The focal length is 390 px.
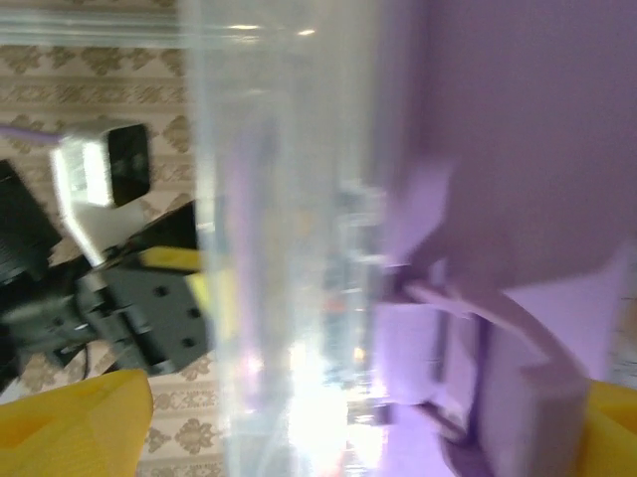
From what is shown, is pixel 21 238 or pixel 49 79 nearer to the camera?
pixel 21 238

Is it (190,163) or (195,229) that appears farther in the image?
(190,163)

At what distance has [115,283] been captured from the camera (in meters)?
0.174

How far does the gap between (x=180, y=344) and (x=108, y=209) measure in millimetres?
93

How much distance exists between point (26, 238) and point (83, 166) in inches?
3.47

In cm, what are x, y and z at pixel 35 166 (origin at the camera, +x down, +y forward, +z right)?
(-12.6, 67.4, -50.2)

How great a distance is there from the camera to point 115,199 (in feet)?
0.647

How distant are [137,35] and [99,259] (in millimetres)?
632

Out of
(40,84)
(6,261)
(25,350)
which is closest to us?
(6,261)

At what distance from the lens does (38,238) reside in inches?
9.54

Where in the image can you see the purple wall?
[497,199]

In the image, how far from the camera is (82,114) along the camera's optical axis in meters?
0.685

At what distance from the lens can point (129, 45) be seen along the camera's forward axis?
0.689m

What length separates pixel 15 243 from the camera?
0.229 m

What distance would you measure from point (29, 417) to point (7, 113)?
0.815 meters

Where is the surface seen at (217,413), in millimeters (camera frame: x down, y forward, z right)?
(331, 726, -195)

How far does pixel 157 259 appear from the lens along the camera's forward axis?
0.179m

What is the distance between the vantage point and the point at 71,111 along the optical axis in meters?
0.682
